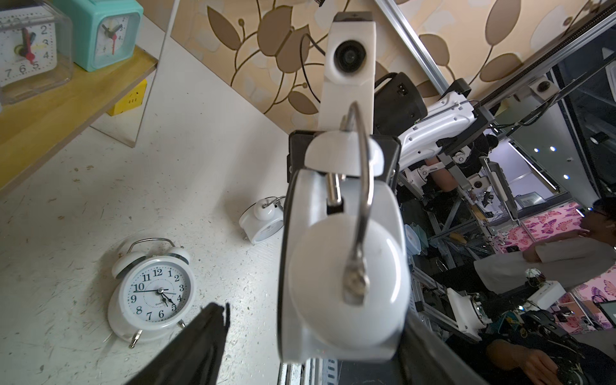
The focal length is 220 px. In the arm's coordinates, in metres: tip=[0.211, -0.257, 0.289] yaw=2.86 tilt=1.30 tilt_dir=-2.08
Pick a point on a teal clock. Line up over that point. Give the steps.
Teal clock: pixel (106, 20)
Spot straight below the gripper: (307, 313)
Gap right in the picture ≈ -0.175 m
Gap up in the picture ≈ 0.203 m
Picture right, in the arm's axes = (cos(yaw), sin(yaw)) = (cos(2.86), sin(2.86)) = (-0.961, 0.278)
Picture up, in the arm's axes = (-sin(yaw), cos(yaw)) = (-0.278, -0.961)
Move = gap right · picture right + gap up · picture up = -0.175 · (-0.961, 0.278) + 0.203 · (-0.278, -0.961) = (0.112, -0.244) m
Target = tip + move = (0.211, -0.257) + (0.112, -0.244) = (0.323, -0.501) m
Distance to move = √(0.112² + (-0.244)²) = 0.268 m
Lined up already (within 0.02 m)? 0.268 ≥ 0.02, so no
